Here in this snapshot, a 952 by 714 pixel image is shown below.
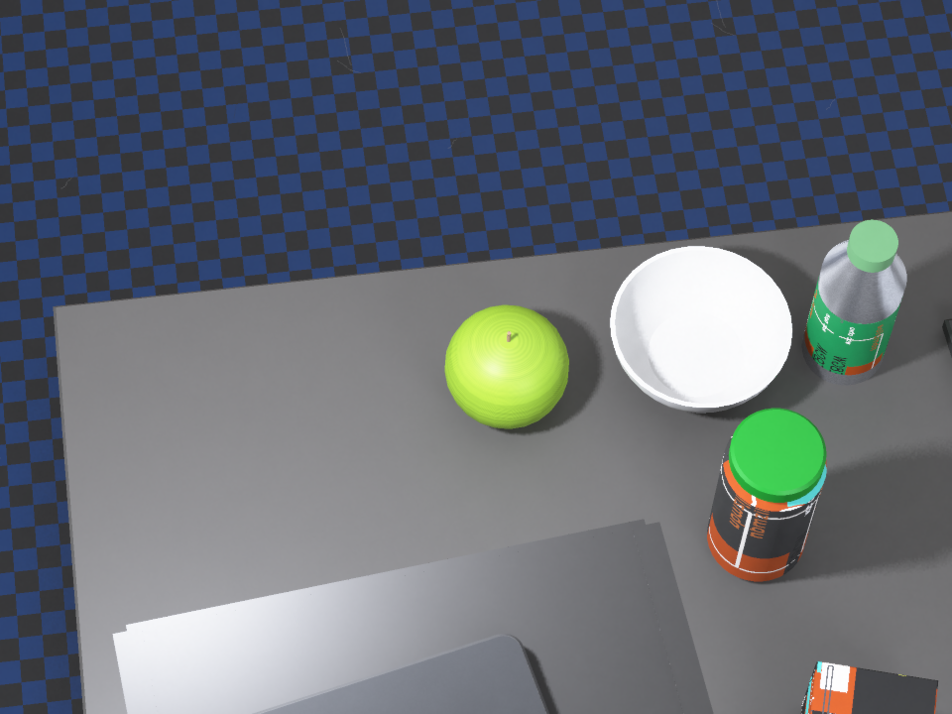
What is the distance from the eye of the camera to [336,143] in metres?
2.947

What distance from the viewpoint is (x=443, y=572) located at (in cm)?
146.0

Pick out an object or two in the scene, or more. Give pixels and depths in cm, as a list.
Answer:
- bottle [855,305]: 180.7 cm
- bowl [700,328]: 191.1 cm

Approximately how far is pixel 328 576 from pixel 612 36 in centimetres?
129.3

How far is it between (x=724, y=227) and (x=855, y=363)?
41.29 inches

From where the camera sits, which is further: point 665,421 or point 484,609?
point 665,421

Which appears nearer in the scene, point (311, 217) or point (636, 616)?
point (636, 616)

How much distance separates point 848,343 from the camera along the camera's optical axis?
184.7cm

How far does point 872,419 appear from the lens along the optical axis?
1.888 m

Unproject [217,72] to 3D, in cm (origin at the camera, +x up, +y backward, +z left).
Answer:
(29.2, -298.2, 26.6)

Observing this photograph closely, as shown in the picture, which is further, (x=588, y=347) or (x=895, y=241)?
(x=588, y=347)

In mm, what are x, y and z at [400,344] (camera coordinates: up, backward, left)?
(8, -1906, 50)

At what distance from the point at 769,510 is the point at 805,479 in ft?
0.100

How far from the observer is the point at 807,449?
1728mm

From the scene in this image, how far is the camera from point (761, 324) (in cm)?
189.8

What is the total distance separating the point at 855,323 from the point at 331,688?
537mm

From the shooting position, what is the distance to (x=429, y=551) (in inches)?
72.44

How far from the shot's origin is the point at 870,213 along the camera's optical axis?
2.921 m
